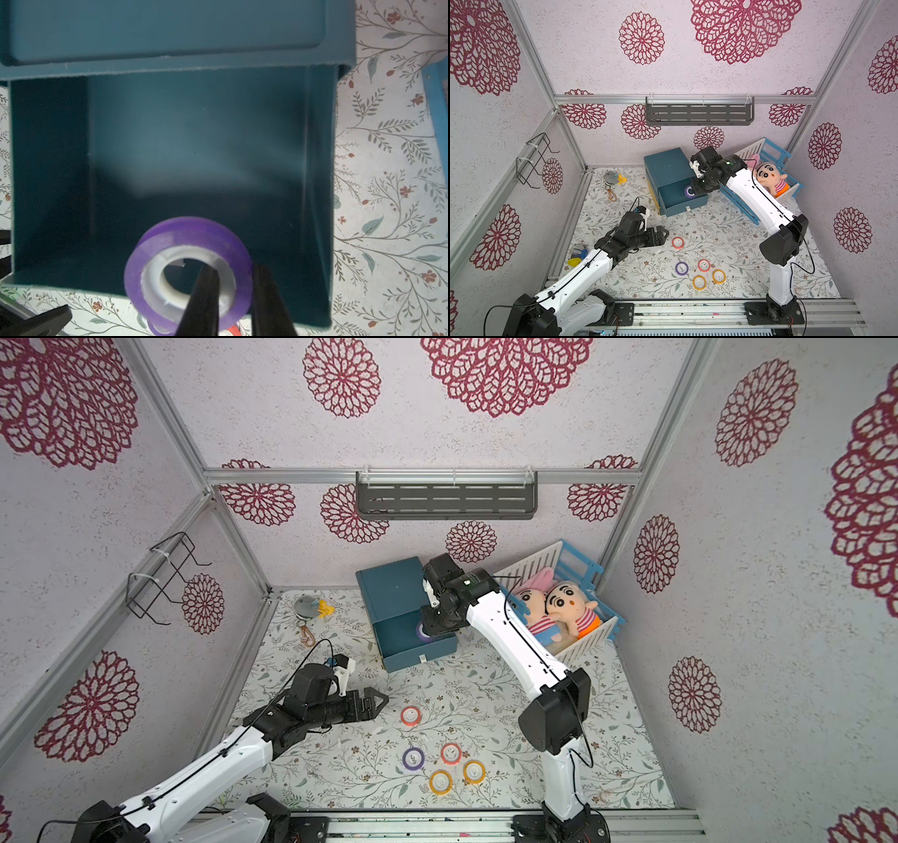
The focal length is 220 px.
[INFO] distance camera to pixel 380,217: 294 mm
[INFO] viewer distance to pixel 27,112: 155 mm
[INFO] greater camera distance (pixel 180,296, pixel 362,193): Pixel 362,193
